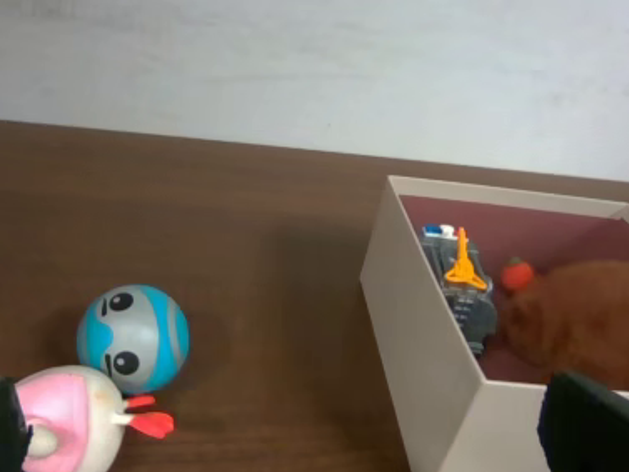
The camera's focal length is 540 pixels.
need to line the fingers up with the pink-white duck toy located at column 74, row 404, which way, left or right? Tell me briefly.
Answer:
Left, judging by the image.
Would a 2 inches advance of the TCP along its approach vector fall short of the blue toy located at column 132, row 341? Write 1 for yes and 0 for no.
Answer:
1
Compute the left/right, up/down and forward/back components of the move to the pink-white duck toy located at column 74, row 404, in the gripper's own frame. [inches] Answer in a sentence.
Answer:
Go 3.6 inches to the left, 4.2 inches down and 4.0 inches forward.
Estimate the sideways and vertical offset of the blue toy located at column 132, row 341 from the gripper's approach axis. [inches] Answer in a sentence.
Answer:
The in-plane displacement from the gripper axis to the blue toy located at column 132, row 341 amounts to 3.1 inches to the left and 4.1 inches down.
